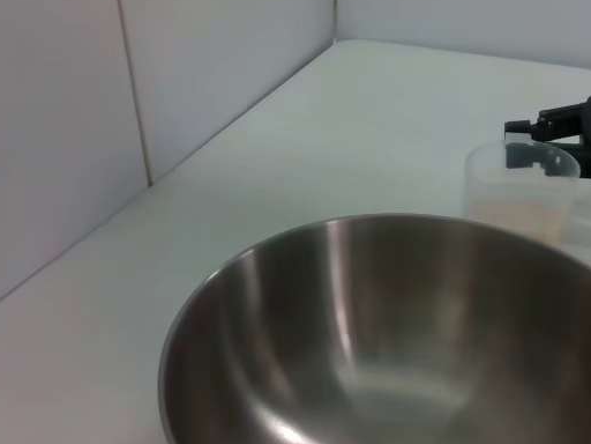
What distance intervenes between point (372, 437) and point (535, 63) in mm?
549

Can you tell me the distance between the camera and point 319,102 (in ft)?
2.39

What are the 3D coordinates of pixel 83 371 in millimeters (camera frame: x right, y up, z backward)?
(-129, -91, -423)

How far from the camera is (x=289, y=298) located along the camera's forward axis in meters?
0.38

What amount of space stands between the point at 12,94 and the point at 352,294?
0.25 meters

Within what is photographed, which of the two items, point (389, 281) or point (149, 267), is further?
point (149, 267)

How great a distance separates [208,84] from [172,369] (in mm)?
393

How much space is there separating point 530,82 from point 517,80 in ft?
0.04

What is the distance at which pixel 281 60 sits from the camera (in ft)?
2.50

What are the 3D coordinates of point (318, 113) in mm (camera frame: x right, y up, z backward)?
(22, 108, -705)

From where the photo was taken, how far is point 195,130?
64.4 centimetres

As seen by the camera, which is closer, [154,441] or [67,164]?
[154,441]

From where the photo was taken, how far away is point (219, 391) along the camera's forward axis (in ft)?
1.14

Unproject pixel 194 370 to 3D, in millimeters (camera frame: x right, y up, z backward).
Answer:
(-48, -70, -328)

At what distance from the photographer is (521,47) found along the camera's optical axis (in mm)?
795

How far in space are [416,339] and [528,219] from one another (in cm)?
12.3

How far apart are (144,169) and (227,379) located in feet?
0.93

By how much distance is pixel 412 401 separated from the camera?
389 millimetres

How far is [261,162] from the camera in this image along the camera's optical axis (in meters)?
0.63

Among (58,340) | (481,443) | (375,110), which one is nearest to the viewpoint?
(481,443)

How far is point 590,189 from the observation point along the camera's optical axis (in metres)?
0.57

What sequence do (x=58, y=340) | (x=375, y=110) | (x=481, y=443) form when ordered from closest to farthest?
1. (x=481, y=443)
2. (x=58, y=340)
3. (x=375, y=110)

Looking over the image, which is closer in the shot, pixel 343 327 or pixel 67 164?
pixel 343 327
